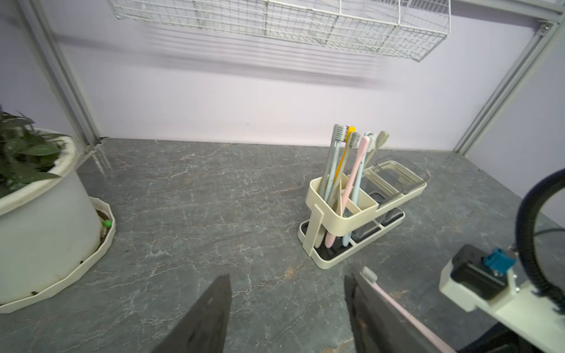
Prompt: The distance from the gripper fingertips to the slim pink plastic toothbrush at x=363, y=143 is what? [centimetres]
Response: Approximately 19.3 centimetres.

